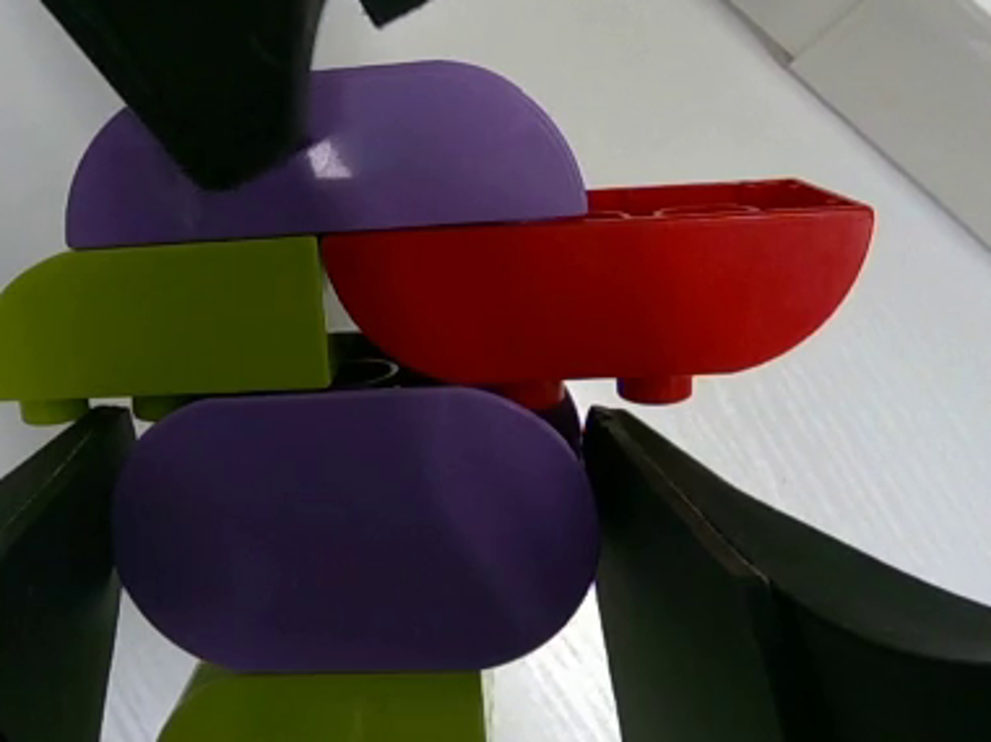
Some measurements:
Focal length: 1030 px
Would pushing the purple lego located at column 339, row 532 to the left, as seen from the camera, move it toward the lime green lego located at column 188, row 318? Yes
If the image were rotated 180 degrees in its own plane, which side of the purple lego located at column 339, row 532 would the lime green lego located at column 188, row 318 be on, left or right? Right
